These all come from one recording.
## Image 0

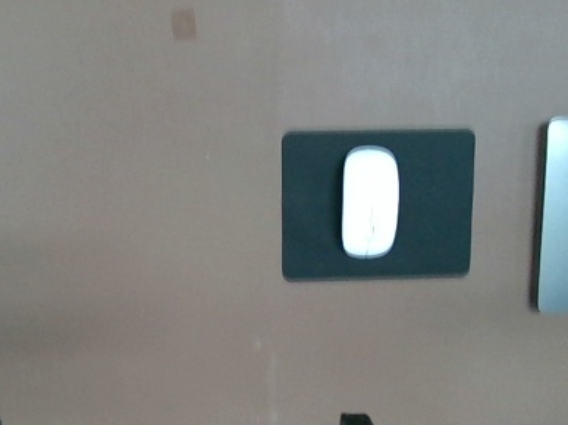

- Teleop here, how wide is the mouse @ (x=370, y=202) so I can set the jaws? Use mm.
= 60
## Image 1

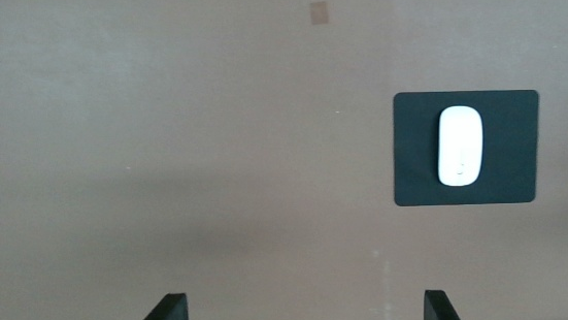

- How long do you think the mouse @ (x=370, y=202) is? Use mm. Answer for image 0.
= 122
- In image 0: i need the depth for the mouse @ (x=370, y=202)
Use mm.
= 604
